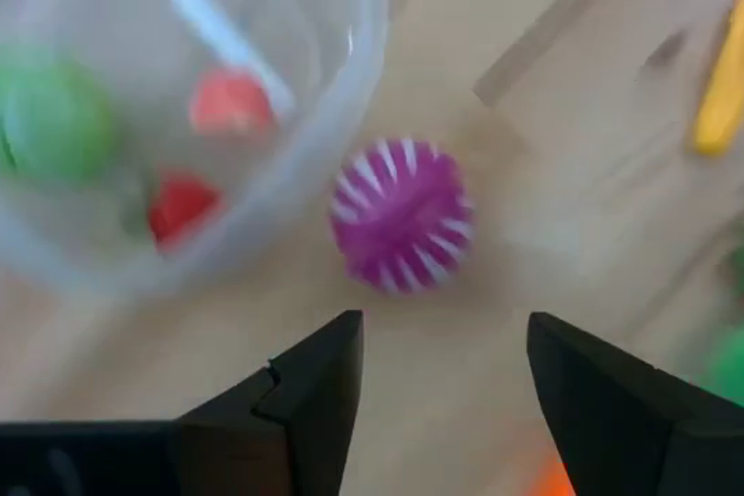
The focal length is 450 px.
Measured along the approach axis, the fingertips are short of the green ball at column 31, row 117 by 67 millimetres.
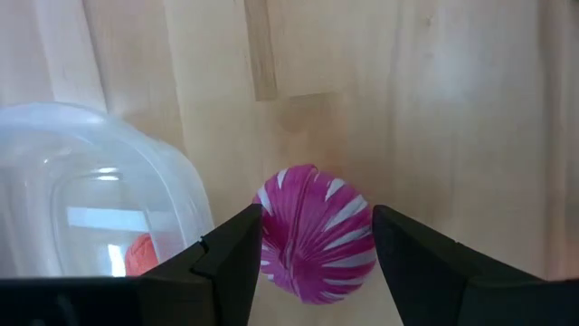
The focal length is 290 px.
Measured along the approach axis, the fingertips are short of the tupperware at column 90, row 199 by 64 millimetres.
